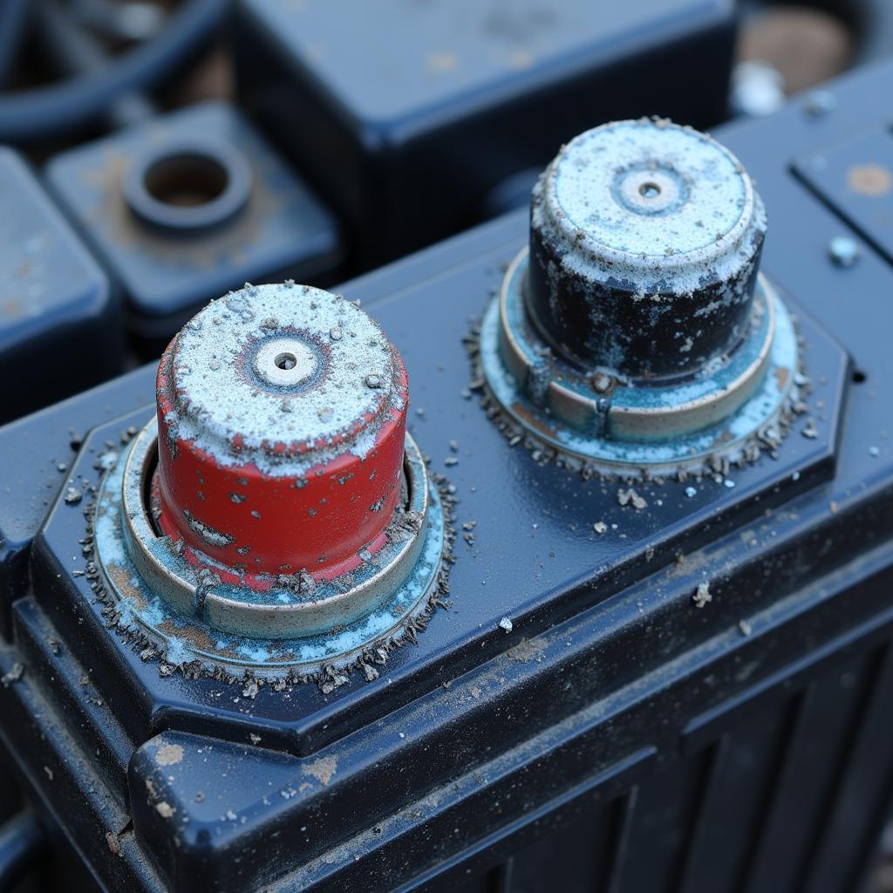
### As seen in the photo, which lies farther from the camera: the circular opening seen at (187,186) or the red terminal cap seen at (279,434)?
The circular opening.

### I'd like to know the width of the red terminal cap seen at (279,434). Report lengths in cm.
2.5 centimeters.

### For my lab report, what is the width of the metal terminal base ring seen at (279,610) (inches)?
1.1 inches.

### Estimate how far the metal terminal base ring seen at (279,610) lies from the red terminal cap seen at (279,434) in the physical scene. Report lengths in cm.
1.8 centimeters.

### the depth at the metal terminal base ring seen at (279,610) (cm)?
18.3 centimeters.

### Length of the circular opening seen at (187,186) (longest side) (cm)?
1.6 centimeters.

